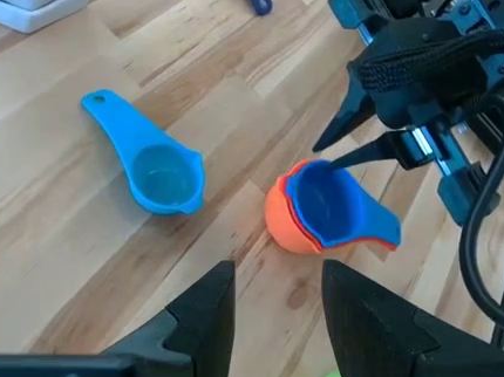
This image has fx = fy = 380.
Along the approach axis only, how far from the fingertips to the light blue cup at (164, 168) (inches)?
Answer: 9 in
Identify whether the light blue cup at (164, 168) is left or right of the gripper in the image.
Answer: Left
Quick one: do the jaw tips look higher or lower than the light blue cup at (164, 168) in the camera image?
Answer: Lower
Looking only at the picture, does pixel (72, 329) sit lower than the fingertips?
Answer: Yes
